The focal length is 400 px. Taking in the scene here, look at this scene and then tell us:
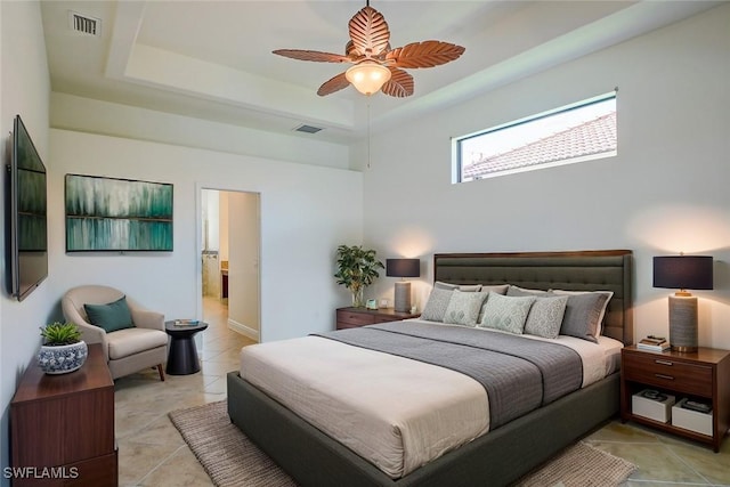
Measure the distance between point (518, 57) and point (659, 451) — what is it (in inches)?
131

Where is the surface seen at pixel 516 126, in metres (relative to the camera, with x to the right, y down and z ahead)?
(1.69, -1.31, 4.50)

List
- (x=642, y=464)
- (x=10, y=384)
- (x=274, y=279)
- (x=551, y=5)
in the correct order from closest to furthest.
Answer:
1. (x=10, y=384)
2. (x=642, y=464)
3. (x=551, y=5)
4. (x=274, y=279)

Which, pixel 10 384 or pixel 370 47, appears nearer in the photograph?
pixel 10 384

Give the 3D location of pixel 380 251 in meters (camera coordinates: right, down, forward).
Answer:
(0.24, 0.12, 6.14)

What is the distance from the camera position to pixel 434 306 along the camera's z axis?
4.27m

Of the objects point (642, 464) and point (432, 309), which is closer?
point (642, 464)

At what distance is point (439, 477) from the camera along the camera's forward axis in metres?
1.80

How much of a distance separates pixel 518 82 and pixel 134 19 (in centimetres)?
365

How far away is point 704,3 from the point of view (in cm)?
299

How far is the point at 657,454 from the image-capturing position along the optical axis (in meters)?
2.65

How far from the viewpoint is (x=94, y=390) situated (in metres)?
2.12

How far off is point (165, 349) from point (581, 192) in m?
4.44

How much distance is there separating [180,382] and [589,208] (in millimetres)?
4398

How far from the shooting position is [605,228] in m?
3.65

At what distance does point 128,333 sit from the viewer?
403 centimetres

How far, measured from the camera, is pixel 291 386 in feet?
7.90

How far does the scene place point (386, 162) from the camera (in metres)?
6.05

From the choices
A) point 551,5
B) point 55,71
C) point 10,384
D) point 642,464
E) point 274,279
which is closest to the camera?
point 10,384

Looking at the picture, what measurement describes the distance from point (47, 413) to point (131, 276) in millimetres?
2859

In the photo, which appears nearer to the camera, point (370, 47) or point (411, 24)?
point (370, 47)

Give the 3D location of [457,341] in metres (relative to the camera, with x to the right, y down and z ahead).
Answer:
(0.73, 0.77, 3.16)

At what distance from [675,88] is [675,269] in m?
1.51
